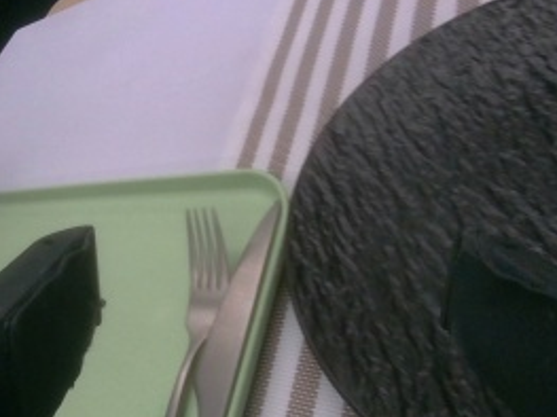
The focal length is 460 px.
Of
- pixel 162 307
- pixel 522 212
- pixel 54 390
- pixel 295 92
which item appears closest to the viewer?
pixel 54 390

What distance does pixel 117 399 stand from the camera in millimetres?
221

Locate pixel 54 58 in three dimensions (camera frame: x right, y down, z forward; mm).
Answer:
(-263, -177, 516)

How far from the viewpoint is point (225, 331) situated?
208 millimetres

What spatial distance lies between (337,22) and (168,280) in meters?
0.197

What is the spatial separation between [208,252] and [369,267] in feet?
0.305

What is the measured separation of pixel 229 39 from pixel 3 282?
0.324 m

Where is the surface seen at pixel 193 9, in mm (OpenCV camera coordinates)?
(-78, -182, 417)

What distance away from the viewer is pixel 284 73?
303mm

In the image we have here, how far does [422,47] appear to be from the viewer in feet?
0.752

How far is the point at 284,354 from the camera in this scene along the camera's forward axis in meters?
0.198

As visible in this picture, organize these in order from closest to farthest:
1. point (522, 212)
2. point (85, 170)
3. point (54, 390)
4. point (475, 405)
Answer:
point (54, 390) → point (475, 405) → point (522, 212) → point (85, 170)

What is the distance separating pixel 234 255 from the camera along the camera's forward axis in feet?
0.776

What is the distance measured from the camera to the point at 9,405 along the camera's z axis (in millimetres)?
62

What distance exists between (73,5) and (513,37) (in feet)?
1.935

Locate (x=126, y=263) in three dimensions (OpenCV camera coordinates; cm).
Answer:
(-9.3, 3.3, 27.0)

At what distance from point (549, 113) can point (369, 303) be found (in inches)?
4.10

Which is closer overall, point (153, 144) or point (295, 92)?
point (295, 92)

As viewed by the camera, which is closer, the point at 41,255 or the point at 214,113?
the point at 41,255

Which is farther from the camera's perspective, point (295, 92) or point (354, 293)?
point (295, 92)

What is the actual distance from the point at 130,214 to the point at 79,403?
0.118 m

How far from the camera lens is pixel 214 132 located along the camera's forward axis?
12.00 inches

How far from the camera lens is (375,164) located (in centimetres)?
21.2
